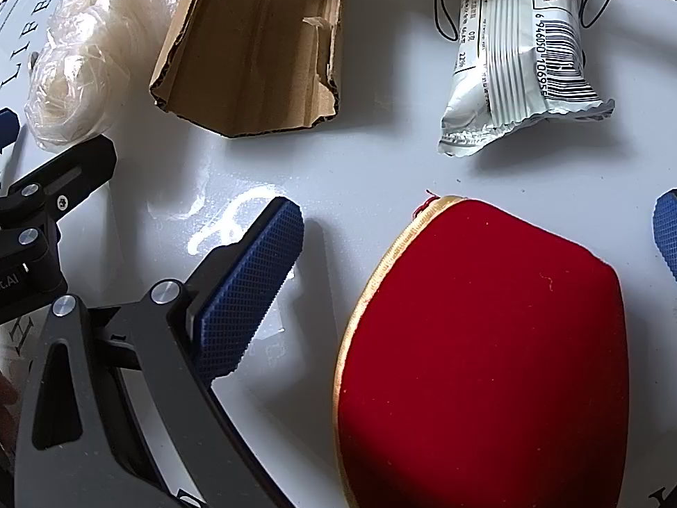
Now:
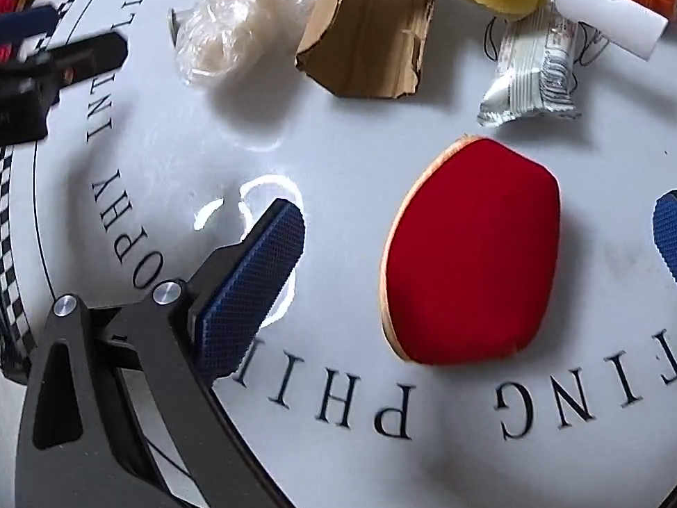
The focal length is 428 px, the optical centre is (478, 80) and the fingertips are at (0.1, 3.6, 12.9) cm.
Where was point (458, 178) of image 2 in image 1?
[435, 272]
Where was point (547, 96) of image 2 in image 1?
[552, 91]
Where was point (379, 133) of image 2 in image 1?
[294, 185]
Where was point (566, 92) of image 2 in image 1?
[581, 77]
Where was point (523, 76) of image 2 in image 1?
[507, 63]
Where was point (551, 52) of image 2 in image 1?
[545, 15]
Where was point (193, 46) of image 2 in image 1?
[36, 89]
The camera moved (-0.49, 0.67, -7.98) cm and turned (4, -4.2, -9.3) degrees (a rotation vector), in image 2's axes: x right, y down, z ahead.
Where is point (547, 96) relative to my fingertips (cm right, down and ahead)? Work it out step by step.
In image 1: (552, 91)
Lens distortion: small
Without the rotation = (552, 91) rotated by (-4, 4.2, 9.3) degrees = (580, 136)
Parallax in y = 136 − 96 = 40 px
Pixels from centre = 136 − 80 = 56 px
Depth = (focal length × move down − pixels from centre × move ahead) ÷ parallax = (428 × 0.67 − 56 × (-7.98)) ÷ 40 = (286.76 − (-446.88)) ÷ 40 = 733.64 ÷ 40 = 18.3 cm
Right of the camera = (x − centre x) × depth ÷ focal length = (547 − 478) × 18.3 ÷ 428 = 3.0 cm
Down from the camera = (y − centre y) × depth ÷ focal length = (96 − 80) × 18.3 ÷ 428 = 0.7 cm
Offset = (right, down, depth) − fingertips = (3.0, 0.7, 18.3) − (0.1, 3.6, 12.9) = (2.9, -2.9, 5.4) cm
Would the fingertips close on that exact spot? no
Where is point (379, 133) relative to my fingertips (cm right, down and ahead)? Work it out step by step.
In image 1: (294, 185)
Lens distortion: too large to triangulate
Depth by eye ≈ 19.9 cm
Right of the camera = (x − centre x) × depth ÷ focal length = (379 − 478) × 19.9 ÷ 428 = -4.6 cm
Down from the camera = (y − centre y) × depth ÷ focal length = (133 − 80) × 19.9 ÷ 428 = 2.5 cm
Offset = (right, down, depth) − fingertips = (-4.6, 2.5, 19.9) − (0.1, 3.6, 12.9) = (-4.7, -1.1, 7.0) cm
Would the fingertips close on that exact spot? no
